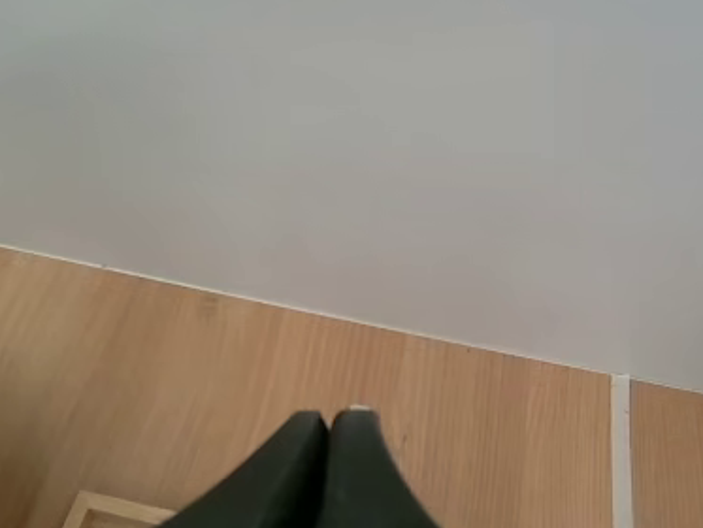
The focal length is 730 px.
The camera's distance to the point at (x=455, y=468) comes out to 0.432 meters.
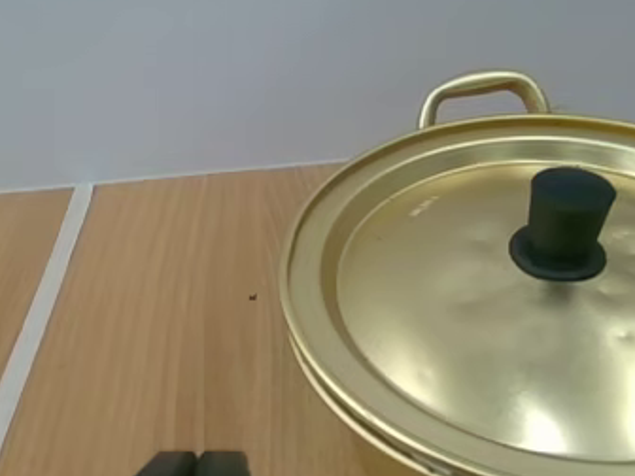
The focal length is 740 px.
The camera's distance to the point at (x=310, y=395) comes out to 0.291 meters.
